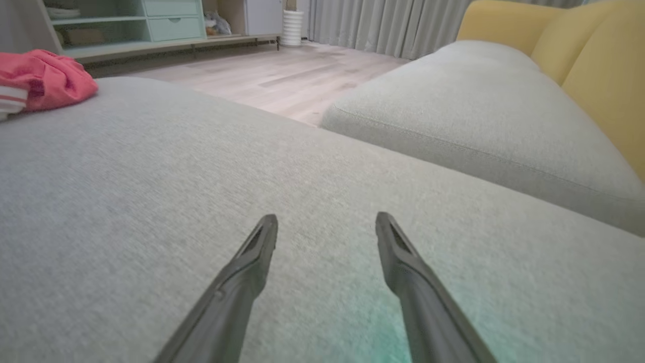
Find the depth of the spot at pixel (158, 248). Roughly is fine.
126 millimetres
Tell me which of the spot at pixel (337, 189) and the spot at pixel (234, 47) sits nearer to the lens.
The spot at pixel (337, 189)
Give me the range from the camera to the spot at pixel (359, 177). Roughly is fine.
200 millimetres
